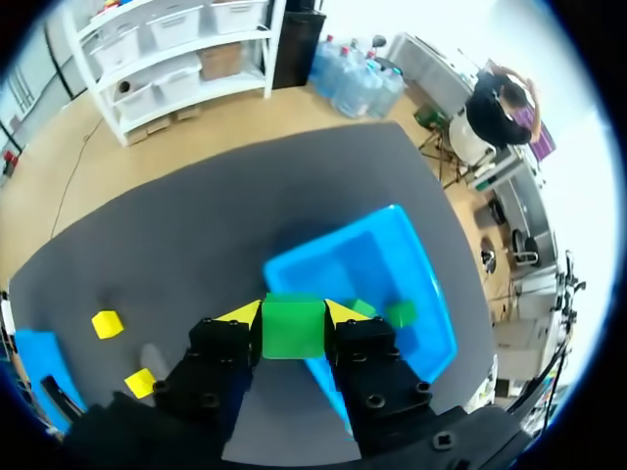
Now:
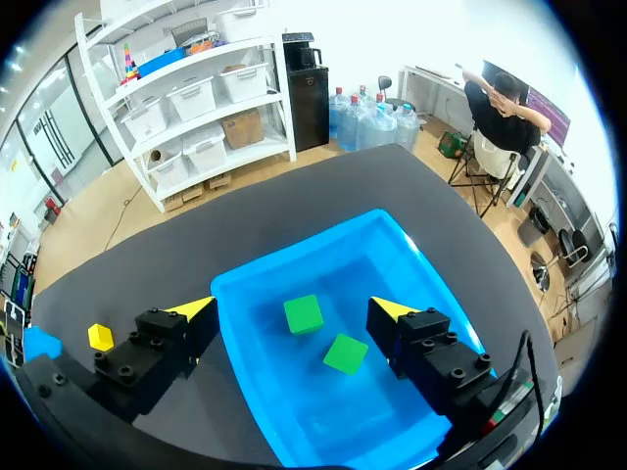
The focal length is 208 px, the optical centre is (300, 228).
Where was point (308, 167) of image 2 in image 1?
[318, 134]
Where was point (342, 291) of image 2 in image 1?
[352, 262]
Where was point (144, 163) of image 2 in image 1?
[110, 94]
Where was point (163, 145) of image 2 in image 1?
[133, 75]
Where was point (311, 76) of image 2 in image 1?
[306, 20]
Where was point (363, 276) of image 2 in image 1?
[368, 251]
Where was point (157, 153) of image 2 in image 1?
[125, 84]
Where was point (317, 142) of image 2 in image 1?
[294, 82]
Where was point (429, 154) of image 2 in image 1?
[405, 118]
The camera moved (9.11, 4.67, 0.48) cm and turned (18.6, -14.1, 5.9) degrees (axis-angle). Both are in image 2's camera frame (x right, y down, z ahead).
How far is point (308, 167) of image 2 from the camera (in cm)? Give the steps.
Match in image 1: (318, 134)
Lens distortion: too large to triangulate
Estimated depth ≈ 34.5 cm
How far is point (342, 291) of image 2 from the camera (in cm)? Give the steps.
Match in image 1: (352, 262)
Lens distortion: small
Without the rotation = (352, 262) rotated by (-18.6, 14.1, -5.9) degrees = (430, 336)
Shift in x = 430 − 342 = 88 px
Pixels from centre = 430 − 300 = 130 px
Depth = (focal length × move right − pixels from centre × move ahead) ÷ shift = (208 × 9.11 − 130 × 0.48) ÷ 88 = (1894.88 − 62.4) ÷ 88 = 1832.48 ÷ 88 = 20.8 cm
